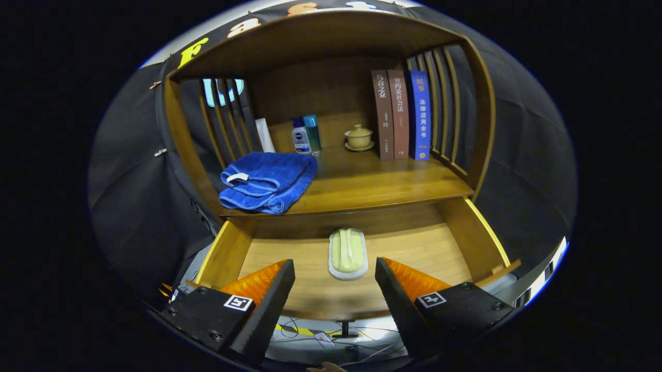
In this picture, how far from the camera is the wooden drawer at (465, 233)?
25.1 cm
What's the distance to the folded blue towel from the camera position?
28.9 cm
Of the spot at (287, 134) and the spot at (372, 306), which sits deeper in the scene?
the spot at (287, 134)
